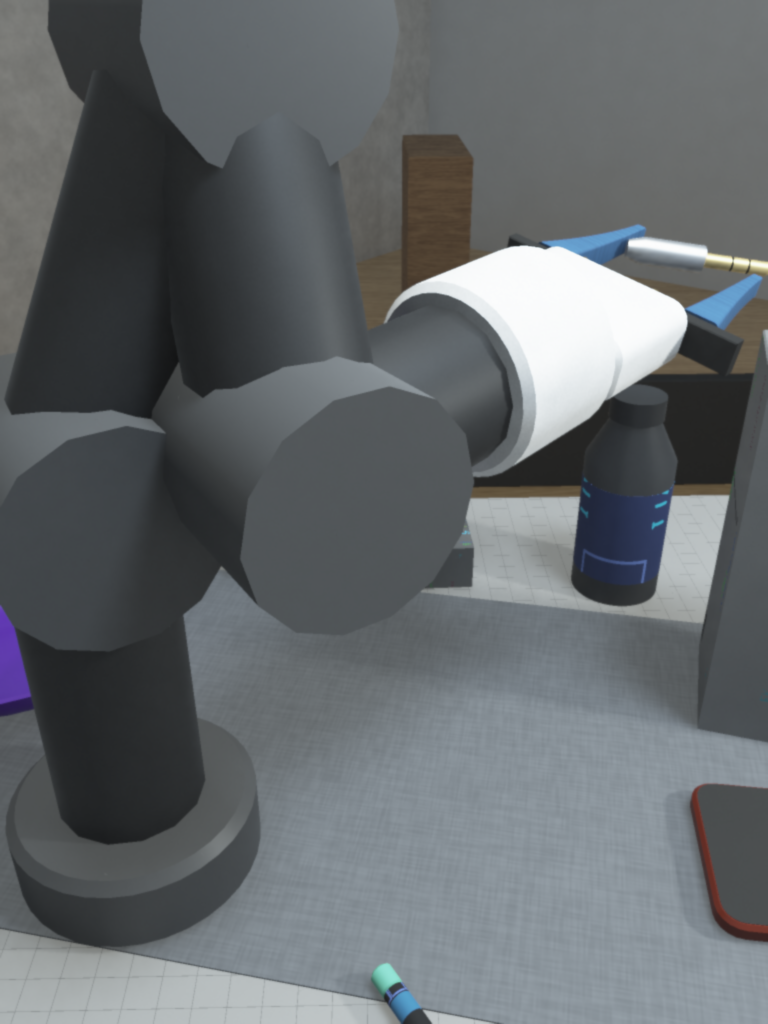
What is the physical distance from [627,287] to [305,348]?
0.545 feet

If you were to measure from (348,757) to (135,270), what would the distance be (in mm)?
257

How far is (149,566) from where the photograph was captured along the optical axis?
28.4 cm

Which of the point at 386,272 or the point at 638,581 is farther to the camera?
the point at 386,272

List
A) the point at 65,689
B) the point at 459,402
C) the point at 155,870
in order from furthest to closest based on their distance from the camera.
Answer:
the point at 155,870 → the point at 65,689 → the point at 459,402

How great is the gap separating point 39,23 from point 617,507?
2681 millimetres

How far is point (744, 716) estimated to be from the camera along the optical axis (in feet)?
1.431

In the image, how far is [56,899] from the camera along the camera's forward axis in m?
0.335

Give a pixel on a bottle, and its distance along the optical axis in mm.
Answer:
[625, 501], 506 mm

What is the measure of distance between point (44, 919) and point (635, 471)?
34.9cm

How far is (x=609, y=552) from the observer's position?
524mm

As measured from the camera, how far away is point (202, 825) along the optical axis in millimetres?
353

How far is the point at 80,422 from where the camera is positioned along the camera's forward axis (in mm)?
263

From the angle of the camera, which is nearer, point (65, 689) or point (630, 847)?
point (65, 689)

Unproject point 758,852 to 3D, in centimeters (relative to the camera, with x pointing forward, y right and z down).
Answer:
(37.4, 15.1, 13.7)

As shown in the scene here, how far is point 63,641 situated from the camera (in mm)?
278

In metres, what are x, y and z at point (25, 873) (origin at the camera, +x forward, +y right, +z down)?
(0.340, -0.131, 0.132)

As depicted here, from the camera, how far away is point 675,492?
212.8 centimetres
